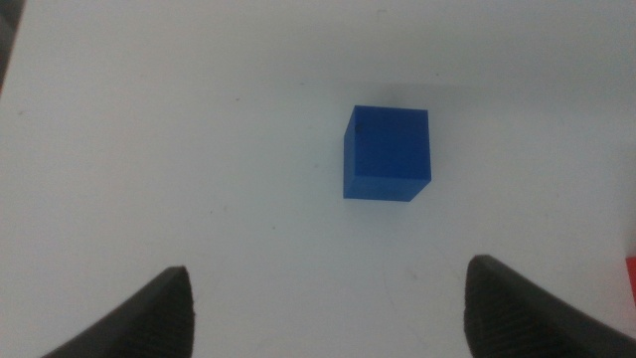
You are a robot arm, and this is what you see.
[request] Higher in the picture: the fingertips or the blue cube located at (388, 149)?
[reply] the blue cube located at (388, 149)
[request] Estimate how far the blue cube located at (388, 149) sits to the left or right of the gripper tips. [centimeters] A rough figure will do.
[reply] 4 centimeters right
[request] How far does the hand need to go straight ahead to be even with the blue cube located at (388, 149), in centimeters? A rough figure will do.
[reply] 18 centimeters
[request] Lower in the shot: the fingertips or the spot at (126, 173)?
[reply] the fingertips
